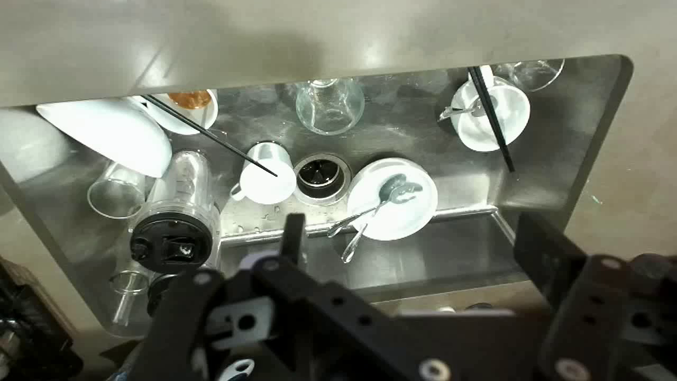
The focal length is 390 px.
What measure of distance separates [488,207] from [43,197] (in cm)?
75.1

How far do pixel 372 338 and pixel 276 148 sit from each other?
58.2 centimetres

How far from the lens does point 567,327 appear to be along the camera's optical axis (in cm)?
8.1

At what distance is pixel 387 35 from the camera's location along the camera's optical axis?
38.2 centimetres

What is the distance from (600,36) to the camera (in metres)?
0.413

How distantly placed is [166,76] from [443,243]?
1.883 feet

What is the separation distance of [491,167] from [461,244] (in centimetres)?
15.9

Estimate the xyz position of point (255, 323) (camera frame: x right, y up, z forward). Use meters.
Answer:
(-0.026, -0.039, 0.116)

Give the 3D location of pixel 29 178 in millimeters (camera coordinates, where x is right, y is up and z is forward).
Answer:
(-384, 17, 479)

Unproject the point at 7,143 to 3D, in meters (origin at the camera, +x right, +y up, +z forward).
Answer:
(-0.384, 0.055, 0.448)

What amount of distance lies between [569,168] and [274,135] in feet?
1.507

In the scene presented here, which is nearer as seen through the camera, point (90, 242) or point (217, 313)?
point (217, 313)

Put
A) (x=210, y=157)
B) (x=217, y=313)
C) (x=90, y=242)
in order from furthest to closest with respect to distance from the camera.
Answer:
(x=210, y=157) → (x=90, y=242) → (x=217, y=313)

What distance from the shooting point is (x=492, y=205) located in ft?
2.621

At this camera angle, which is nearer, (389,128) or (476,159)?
(389,128)

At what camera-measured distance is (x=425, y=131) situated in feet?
2.243

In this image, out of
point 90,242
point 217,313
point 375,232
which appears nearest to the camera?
point 217,313

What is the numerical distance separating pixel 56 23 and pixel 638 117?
0.638 metres

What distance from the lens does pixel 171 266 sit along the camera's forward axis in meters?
0.507

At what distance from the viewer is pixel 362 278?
0.696 metres

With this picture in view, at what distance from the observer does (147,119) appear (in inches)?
19.63

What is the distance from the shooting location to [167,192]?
525mm
